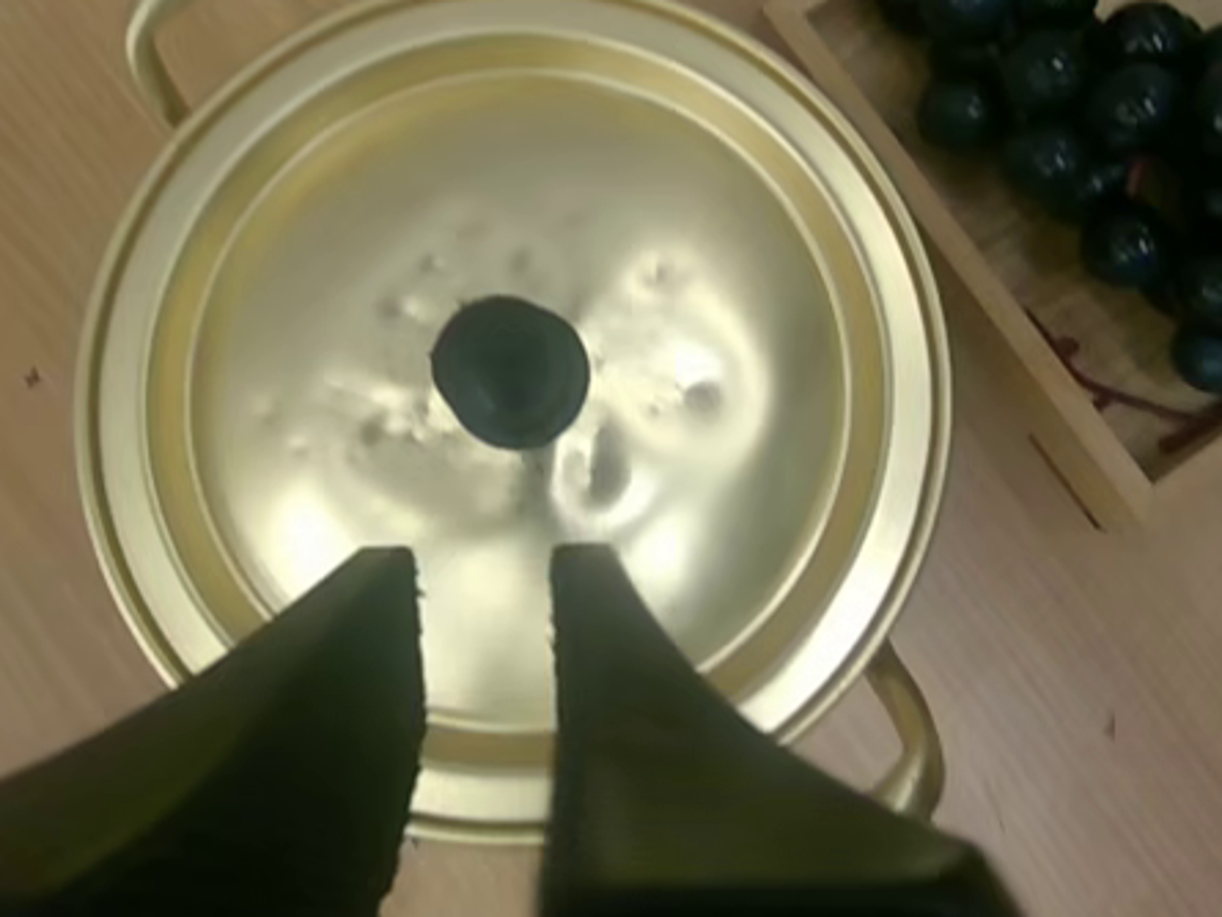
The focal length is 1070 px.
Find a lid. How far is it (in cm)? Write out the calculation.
Position in the image: (517, 270)
Opposite edges: (155, 172), (887, 623)
Apparent span = √((887 - 155)² + (623 - 172)²) = 860 px
Actual span ≈ 17.1 cm
Depth = focal length · actual span / apparent span = 1070 · 17.1 / 860 = 21.3 cm
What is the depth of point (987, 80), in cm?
26.0
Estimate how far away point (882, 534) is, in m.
0.21
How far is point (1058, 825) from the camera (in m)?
0.27
